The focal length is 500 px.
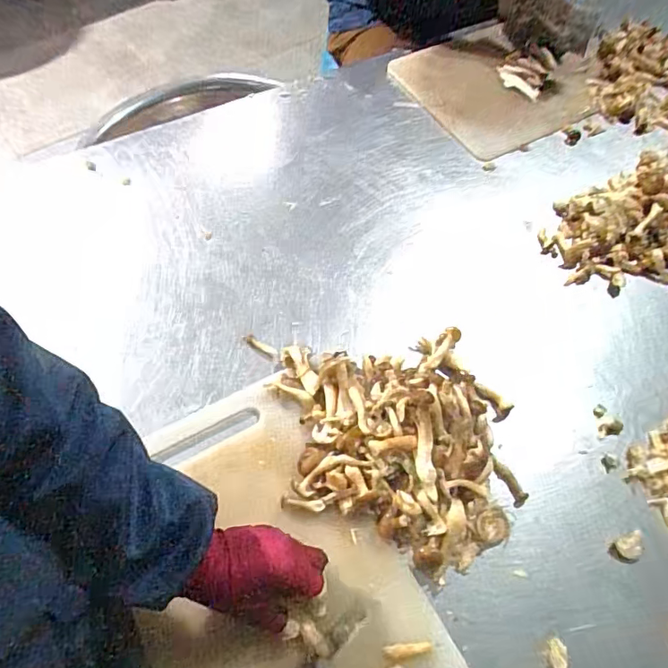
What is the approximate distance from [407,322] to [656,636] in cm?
40.8

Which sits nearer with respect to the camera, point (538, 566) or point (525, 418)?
point (538, 566)

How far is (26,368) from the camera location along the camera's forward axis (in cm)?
32.5

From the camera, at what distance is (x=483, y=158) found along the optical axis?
822mm

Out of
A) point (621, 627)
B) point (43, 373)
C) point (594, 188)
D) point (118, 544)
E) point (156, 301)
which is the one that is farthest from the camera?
point (594, 188)

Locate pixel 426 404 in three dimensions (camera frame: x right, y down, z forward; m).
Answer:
(0.097, 0.074, 0.529)

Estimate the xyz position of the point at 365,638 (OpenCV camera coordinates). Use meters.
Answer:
(0.030, 0.285, 0.472)

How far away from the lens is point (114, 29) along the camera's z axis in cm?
217.3

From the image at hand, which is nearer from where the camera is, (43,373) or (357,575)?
(43,373)

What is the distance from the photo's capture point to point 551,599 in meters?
0.499

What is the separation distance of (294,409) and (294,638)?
0.743ft

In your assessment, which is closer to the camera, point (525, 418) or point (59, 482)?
point (59, 482)

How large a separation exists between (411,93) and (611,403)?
617mm

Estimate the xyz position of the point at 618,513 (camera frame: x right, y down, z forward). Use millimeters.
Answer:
(303, 192, 538)

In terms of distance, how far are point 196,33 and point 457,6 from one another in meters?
1.709

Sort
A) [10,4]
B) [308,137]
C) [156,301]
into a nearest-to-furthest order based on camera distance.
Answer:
1. [156,301]
2. [308,137]
3. [10,4]

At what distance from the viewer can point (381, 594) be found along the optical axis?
49.2cm

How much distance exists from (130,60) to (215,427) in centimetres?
216.5

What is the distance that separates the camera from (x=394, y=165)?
2.666ft

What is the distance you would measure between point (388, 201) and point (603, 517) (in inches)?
19.93

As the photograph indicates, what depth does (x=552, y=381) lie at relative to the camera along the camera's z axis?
0.618m

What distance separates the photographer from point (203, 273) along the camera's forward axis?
0.691 metres

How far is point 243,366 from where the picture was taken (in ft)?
2.020
